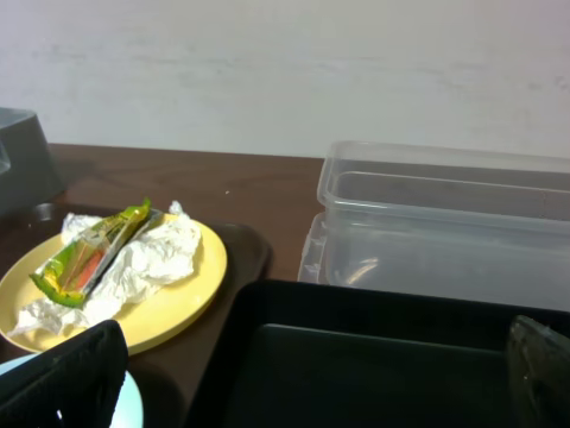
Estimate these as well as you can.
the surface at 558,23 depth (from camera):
48.0 cm
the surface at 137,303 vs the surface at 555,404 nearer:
The surface at 555,404
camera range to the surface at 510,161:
37.8 cm
